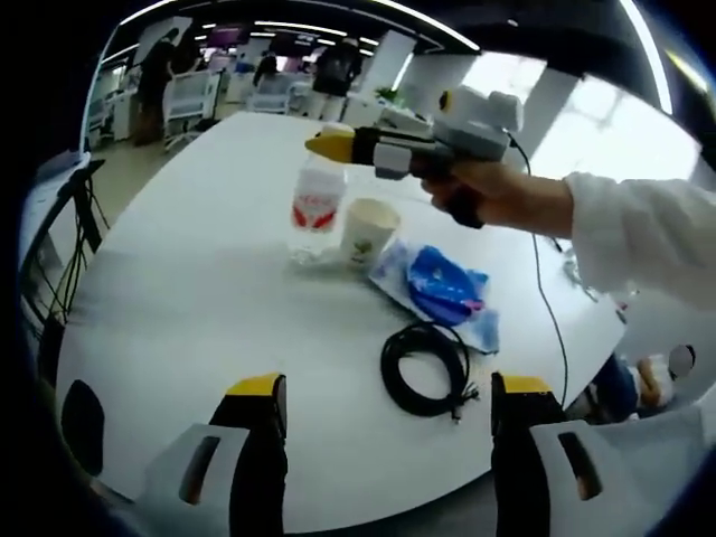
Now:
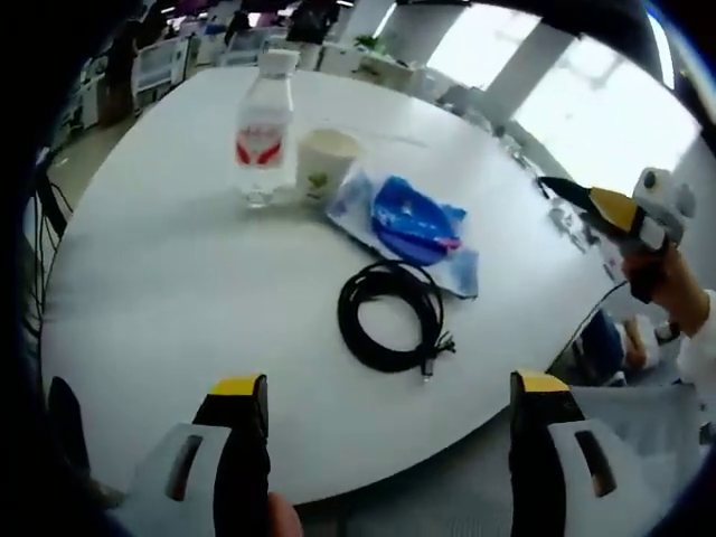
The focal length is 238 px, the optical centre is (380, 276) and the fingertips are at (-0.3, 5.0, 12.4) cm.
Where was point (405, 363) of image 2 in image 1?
[437, 409]
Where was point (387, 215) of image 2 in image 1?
[421, 281]
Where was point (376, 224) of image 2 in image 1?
[412, 288]
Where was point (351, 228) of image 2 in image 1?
[391, 291]
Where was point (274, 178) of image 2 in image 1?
[324, 241]
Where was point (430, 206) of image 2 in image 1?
[457, 272]
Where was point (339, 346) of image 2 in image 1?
[380, 392]
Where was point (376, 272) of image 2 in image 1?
[413, 332]
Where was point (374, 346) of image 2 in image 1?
[412, 394]
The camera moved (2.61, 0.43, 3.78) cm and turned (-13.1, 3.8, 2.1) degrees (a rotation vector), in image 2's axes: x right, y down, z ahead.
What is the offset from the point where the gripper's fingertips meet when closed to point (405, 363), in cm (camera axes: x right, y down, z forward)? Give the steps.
In image 1: (437, 409)
Lens distortion: too large to triangulate
Estimated depth ≈ 20.9 cm
Right of the camera ≈ 2.3 cm
Down from the camera ≈ 8.0 cm
Offset = (right, down, depth) - fingertips = (2.3, 8.0, 20.9) - (-0.3, 5.0, 12.4) = (2.6, 3.0, 8.5) cm
Between the fingers? no
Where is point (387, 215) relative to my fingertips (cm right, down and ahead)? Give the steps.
In image 1: (421, 281)
Lens distortion: small
With the camera's turn undone = (421, 281) rotated by (13.1, -3.8, -2.1) degrees = (405, 225)
Shift in x = 405 - 387 = 18 px
Pixels from centre = 405 - 380 = 25 px
Depth = (focal length · move right - pixels from centre · move ahead) / shift = (238 · 2.61 - 25 · 3.78) / 18 = (621.18 - 94.5) / 18 = 526.68 / 18 = 29.3 cm
Right of the camera = (x - centre x) · depth / focal length = (387 - 380) · 29.3 / 238 = 0.9 cm
Down from the camera = (y - centre y) · depth / focal length = (215 - 276) · 29.3 / 238 = -7.5 cm
Offset = (right, down, depth) - fingertips = (0.9, -7.5, 29.3) - (-0.3, 5.0, 12.4) = (1.2, -12.5, 16.9) cm
Between the fingers? no
